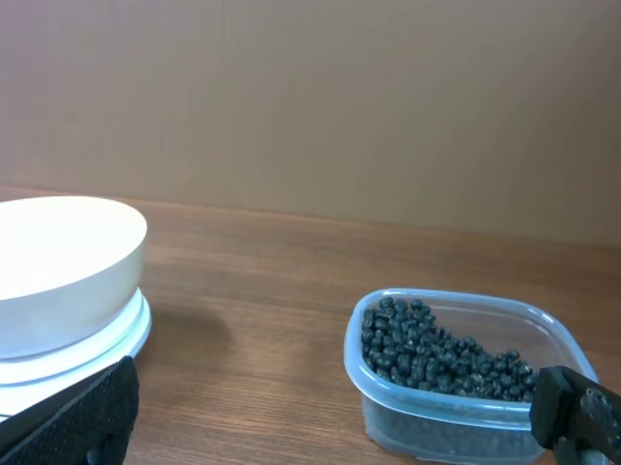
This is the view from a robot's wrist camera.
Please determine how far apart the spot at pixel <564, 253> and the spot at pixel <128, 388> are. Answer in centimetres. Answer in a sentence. Taking depth into account, the spot at pixel <564, 253> and the spot at pixel <128, 388> are 61.9 cm apart.
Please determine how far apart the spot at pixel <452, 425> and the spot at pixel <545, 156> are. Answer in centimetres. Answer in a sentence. Taking depth into account, the spot at pixel <452, 425> and the spot at pixel <545, 156> are 45.0 cm apart.
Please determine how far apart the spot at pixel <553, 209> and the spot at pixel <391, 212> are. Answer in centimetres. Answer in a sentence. Taking depth into account, the spot at pixel <553, 209> and the spot at pixel <391, 212> are 23.5 cm apart.
